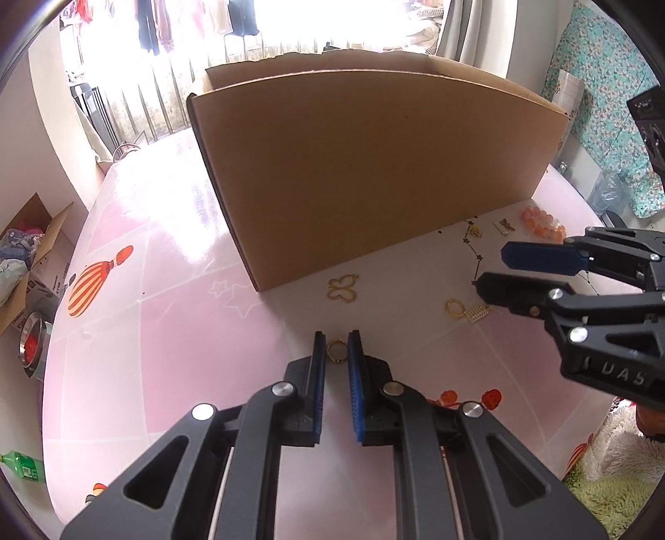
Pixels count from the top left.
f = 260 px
<question>The surface at (129,216) to the surface at (500,405), how far?
A: 37.7 cm B: 21.1 cm C: 67.5 cm D: 120.9 cm</question>
<answer>A</answer>
<question>Give the depth of the surface at (191,370) relative to the camera.
A: 21.1 cm B: 12.8 cm C: 7.8 cm D: 34.6 cm</question>
<answer>B</answer>
<question>Is the surface at (129,216) less than 40 cm from the camera?
A: No B: Yes</question>
<answer>B</answer>
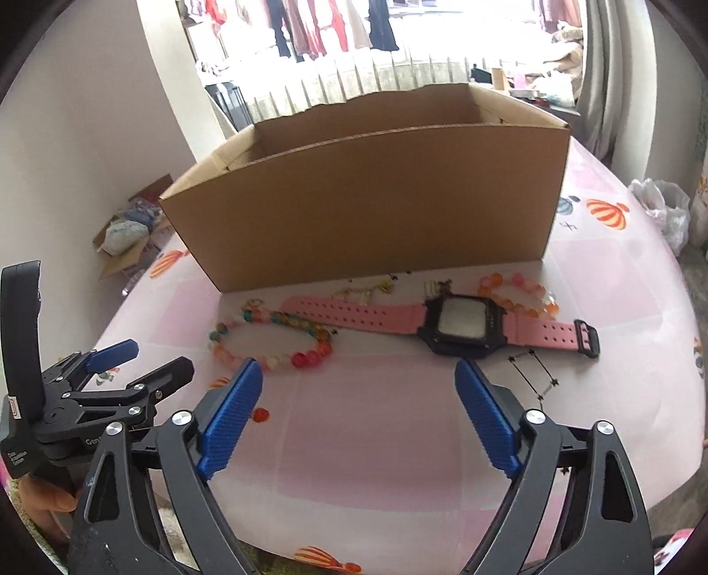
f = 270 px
<question>The surface at (448,427) to the surface at (432,489), how far?
A: 12.2 cm B: 3.5 cm C: 6.5 cm</question>
<answer>B</answer>
<question>Give the depth of the surface at (413,120) relative to the camera.
A: 12.2 cm B: 18.2 cm C: 27.2 cm D: 40.6 cm</question>
<answer>C</answer>
<question>Is the surface at (432,489) less than 20 cm from the camera?
A: No B: Yes</question>
<answer>B</answer>
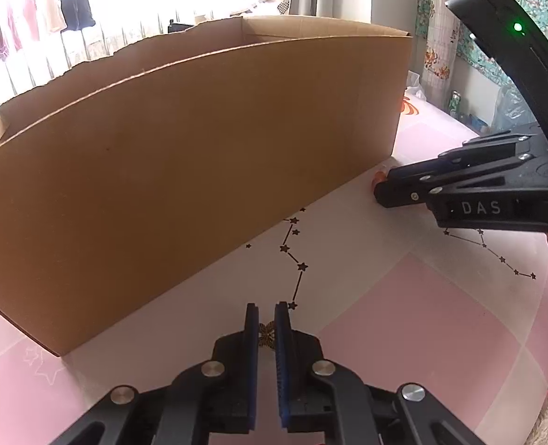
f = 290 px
<question>The surface at (108,20) to the surface at (462,178), how far?
A: 130.7 cm B: 363.7 cm C: 218.1 cm D: 606.7 cm</question>
<answer>C</answer>
<question>Give the depth of the surface at (464,131) relative to the camera.
A: 32.1 cm B: 53.4 cm</question>
<answer>A</answer>
<question>Is the surface at (258,197) less than 22 cm from the camera?
A: Yes B: No</question>
<answer>A</answer>
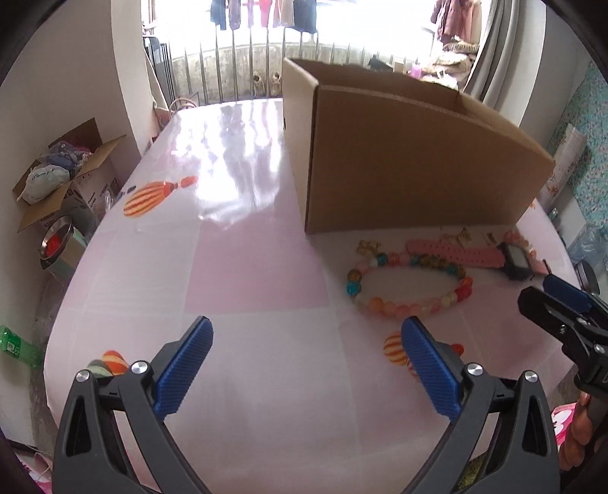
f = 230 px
<question>The surface at (445,150) to the surface at (434,154), how far?</question>
<answer>1.2 cm</answer>
<question>Give the depth of the surface at (477,170) relative to the camera.
A: 9.5 cm B: 16.2 cm</question>
<answer>B</answer>
<question>Is the surface at (174,280) less than 9 cm from the camera?
A: No B: Yes</question>
<answer>A</answer>
